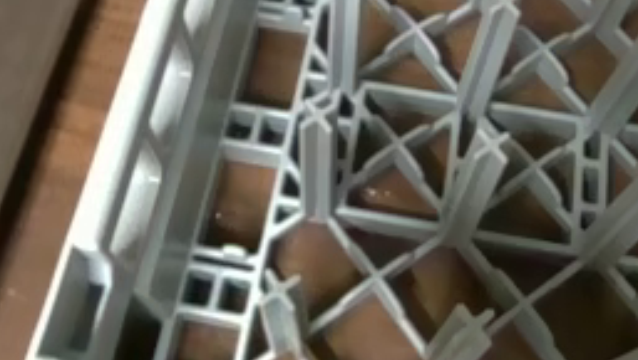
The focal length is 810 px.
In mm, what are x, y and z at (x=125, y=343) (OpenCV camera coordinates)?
(-64, 53, 274)

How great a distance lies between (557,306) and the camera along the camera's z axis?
307 millimetres

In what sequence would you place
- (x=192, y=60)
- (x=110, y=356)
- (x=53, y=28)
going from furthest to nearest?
1. (x=53, y=28)
2. (x=192, y=60)
3. (x=110, y=356)

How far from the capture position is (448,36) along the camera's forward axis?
0.35m

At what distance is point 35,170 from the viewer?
0.34m

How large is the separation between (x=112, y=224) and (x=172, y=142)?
4.9 centimetres

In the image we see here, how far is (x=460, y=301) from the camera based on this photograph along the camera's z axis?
31.1 centimetres

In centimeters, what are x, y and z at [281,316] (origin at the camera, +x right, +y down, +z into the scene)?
(-1.3, 4.7, 29.0)

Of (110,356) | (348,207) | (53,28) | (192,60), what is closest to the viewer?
(110,356)

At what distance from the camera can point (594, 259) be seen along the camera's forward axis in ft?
1.00

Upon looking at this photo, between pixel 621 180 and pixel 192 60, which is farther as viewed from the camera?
pixel 621 180

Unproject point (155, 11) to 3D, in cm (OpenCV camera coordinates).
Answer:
(-5.1, -5.3, 24.7)

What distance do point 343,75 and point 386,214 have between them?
60mm

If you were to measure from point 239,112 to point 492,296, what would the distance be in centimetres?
12.3

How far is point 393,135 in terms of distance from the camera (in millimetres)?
322

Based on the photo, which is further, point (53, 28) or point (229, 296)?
point (53, 28)

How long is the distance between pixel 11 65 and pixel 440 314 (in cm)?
21.2

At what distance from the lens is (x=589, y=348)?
0.30 m

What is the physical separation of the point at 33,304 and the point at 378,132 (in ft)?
0.49

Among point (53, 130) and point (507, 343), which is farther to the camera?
point (53, 130)

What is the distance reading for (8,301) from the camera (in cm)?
31.7

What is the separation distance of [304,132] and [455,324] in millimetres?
87

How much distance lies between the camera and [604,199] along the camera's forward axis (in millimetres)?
315
